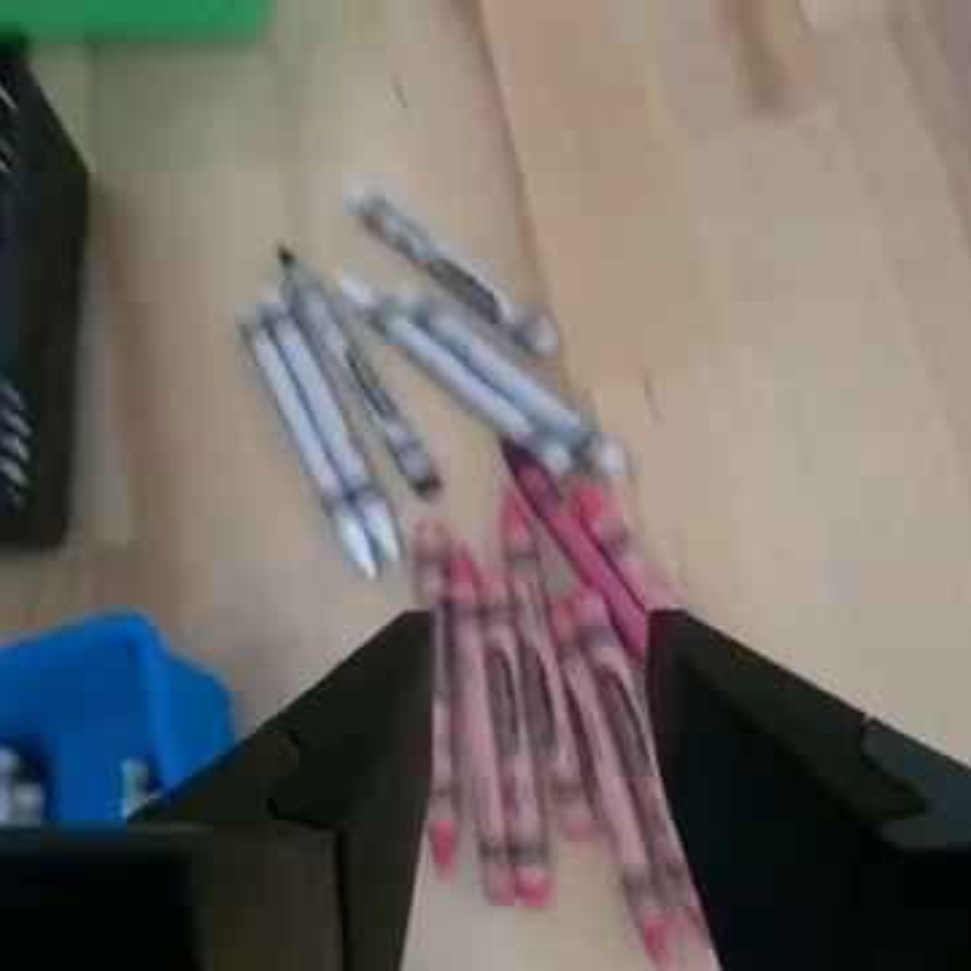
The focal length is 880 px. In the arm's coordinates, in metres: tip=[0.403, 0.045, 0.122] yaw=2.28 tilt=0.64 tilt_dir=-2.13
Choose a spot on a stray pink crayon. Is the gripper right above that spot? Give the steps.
Stray pink crayon: at (540, 664)
Where the gripper would land: (607, 677)
Error right in the picture ~ -0.017 m
Error up in the picture ~ 0.004 m
Picture right, in the arm's axes = (cos(yaw), sin(yaw)) = (cos(2.28), sin(2.28)) = (-0.651, 0.759)
Picture up, in the arm's axes = (-sin(yaw), cos(yaw)) = (-0.759, -0.651)
Move = error right * picture right + error up * picture up = -0.017 * (-0.651, 0.759) + 0.004 * (-0.759, -0.651) = (0.008, -0.016) m
Goal = tip + move = (0.403, 0.045) + (0.008, -0.016) = (0.411, 0.029) m
Distance to move = sqrt(0.008**2 + (-0.016)**2) = 0.018 m
Lined up (within 0.02 m)? 0.018 < 0.02, so yes
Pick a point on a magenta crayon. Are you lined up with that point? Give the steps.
Magenta crayon: at (481, 767)
Where the gripper would land: (607, 677)
Error right in the picture ~ -0.033 m
Error up in the picture ~ -0.022 m
Picture right, in the arm's axes = (cos(yaw), sin(yaw)) = (cos(2.28), sin(2.28)) = (-0.651, 0.759)
Picture up, in the arm's axes = (-sin(yaw), cos(yaw)) = (-0.759, -0.651)
Move = error right * picture right + error up * picture up = -0.033 * (-0.651, 0.759) + (-0.022) * (-0.759, -0.651) = (0.038, -0.011) m
Goal = tip + move = (0.403, 0.045) + (0.038, -0.011) = (0.441, 0.034) m
Distance to move = sqrt(0.038**2 + (-0.011)**2) = 0.040 m
Lined up (within 0.02 m)? 0.040 >= 0.02, so no
